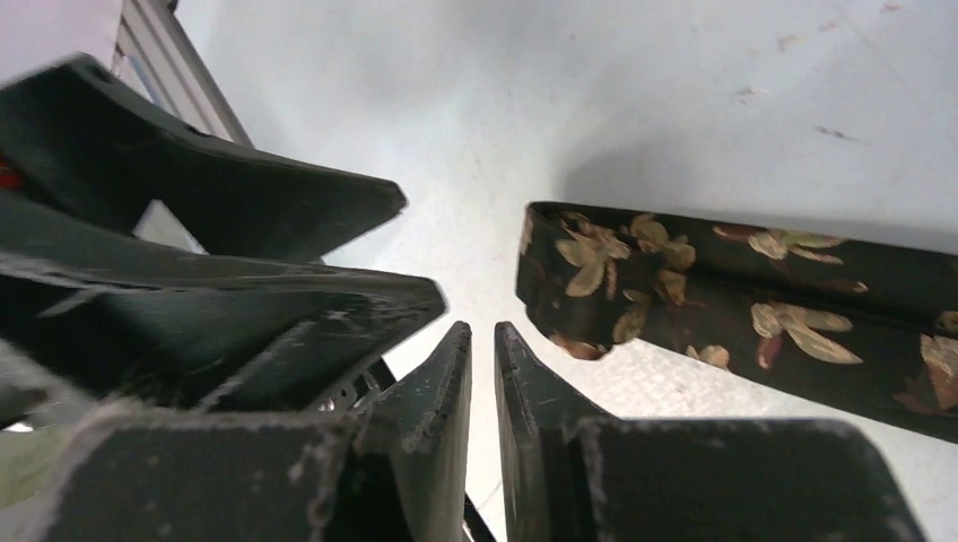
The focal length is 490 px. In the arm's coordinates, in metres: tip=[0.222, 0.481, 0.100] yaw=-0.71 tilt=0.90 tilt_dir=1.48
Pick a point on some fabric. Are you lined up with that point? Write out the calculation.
Fabric: pixel (816, 313)
Spot straight below the gripper: (546, 301)
Error right in the picture ≈ 0.083 m
Error up in the picture ≈ 0.000 m
Picture right, in the arm's axes = (cos(yaw), sin(yaw)) = (cos(-0.71), sin(-0.71)) = (0.758, -0.652)
Picture up, in the arm's axes = (-sin(yaw), cos(yaw)) = (0.652, 0.758)
Move = error right · picture right + error up · picture up = 0.083 · (0.758, -0.652) + 0.000 · (0.652, 0.758) = (0.063, -0.054) m
New position = tip + move = (0.222, 0.481) + (0.063, -0.054) = (0.285, 0.427) m
Distance to move = √(0.063² + (-0.054)²) = 0.083 m
Lined up (within 0.02 m)? 0.083 ≥ 0.02, so no
